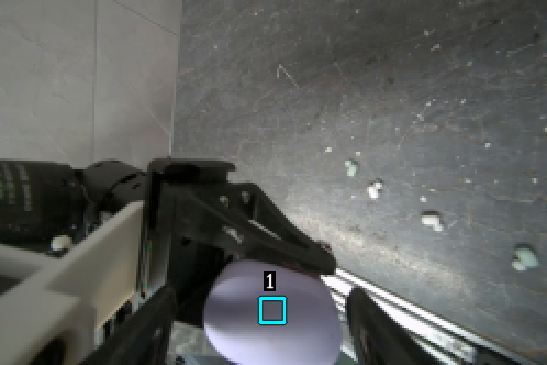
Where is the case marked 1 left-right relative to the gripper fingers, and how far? Right 0.2 inches
